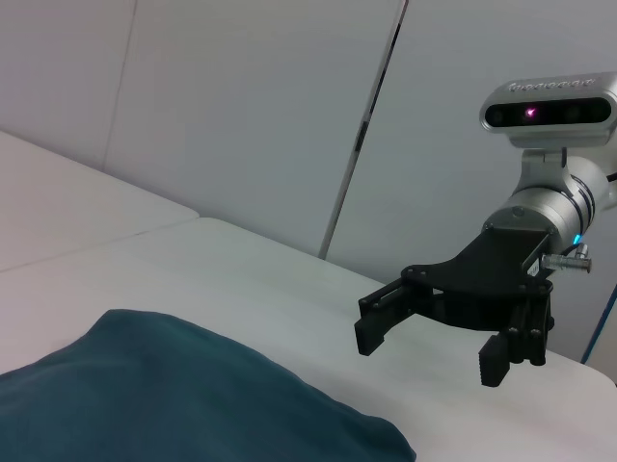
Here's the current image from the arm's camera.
[request] What is the distance between the camera and the dark vertical joint at [365, 125] in inches?
[reply] 30.6 inches
[request] Range to the spot at pixel [447, 167] in inches?
[reply] 29.8 inches
[request] Looking at this photo, what's the depth of the spot at pixel [46, 440] in inches?
[reply] 13.2 inches
[request] Please tell me the depth of the spot at pixel [331, 103] as seen from the camera. Give it in inches.
[reply] 30.9 inches
[request] Can you tell how far the spot at pixel [410, 171] is from the camera in inches?
[reply] 30.4 inches
